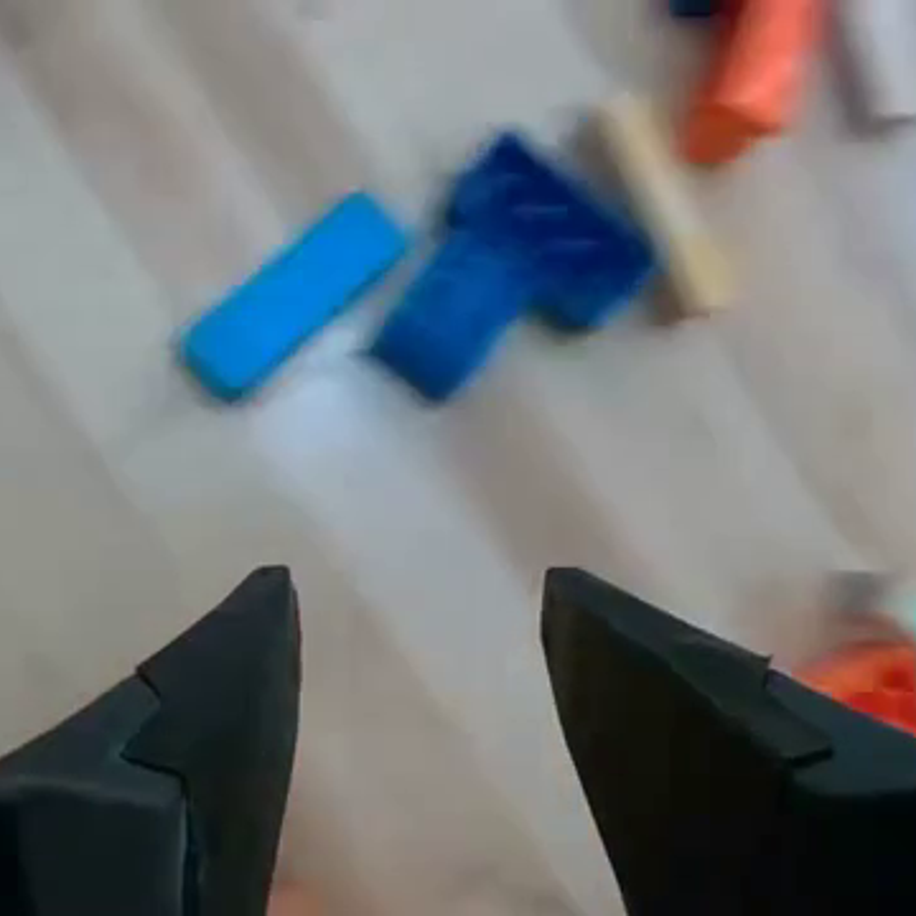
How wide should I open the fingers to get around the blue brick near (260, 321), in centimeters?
My estimate is 2.5cm.

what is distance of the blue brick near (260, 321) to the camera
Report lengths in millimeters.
The camera is 249mm from the blue brick near (260, 321).

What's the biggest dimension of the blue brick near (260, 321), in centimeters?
around 7.8cm

